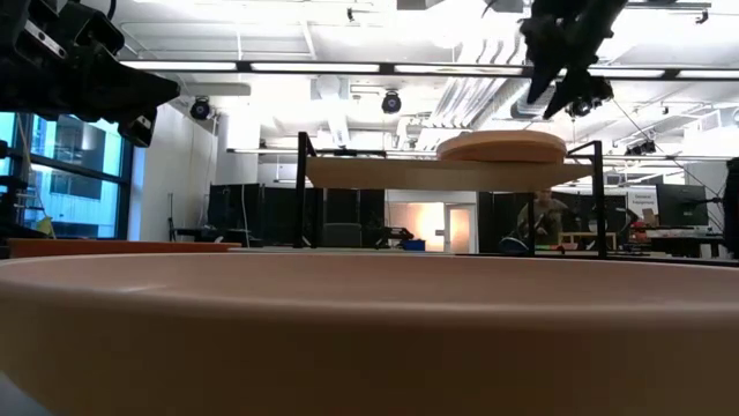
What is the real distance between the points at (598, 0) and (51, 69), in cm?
66.3
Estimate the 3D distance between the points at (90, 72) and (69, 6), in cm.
8.8
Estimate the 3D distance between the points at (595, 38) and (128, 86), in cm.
59.6
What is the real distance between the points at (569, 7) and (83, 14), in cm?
64.6
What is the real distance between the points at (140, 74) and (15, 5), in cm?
9.5
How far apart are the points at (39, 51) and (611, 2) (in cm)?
67.6
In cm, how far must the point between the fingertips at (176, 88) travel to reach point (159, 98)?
1.9
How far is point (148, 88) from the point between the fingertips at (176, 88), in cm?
2.4
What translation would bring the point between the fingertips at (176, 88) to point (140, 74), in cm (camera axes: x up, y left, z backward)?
1.0, 3.0, 1.0
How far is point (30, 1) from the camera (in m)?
0.29
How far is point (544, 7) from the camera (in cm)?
61.1
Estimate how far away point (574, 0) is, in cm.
57.8
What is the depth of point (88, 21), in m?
0.38
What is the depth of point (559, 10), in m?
0.59
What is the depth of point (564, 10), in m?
0.59
